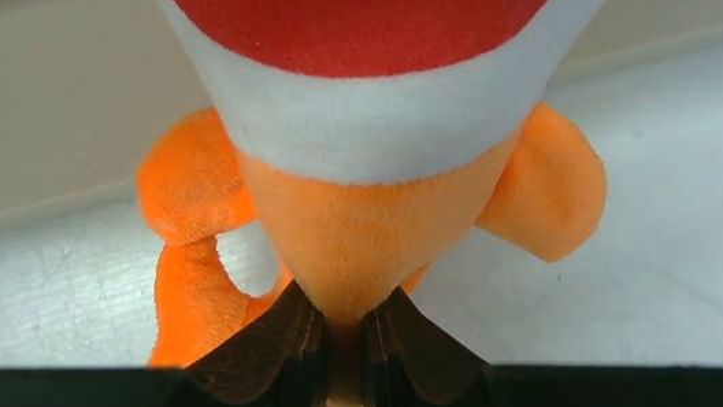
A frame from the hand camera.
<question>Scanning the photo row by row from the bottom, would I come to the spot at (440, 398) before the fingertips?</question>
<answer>Yes.</answer>
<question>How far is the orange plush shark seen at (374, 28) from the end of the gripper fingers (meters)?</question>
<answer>I'd put it at 0.084 m.</answer>
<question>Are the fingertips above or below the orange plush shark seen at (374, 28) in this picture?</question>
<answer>The fingertips appear below the orange plush shark seen at (374, 28) in the picture.</answer>
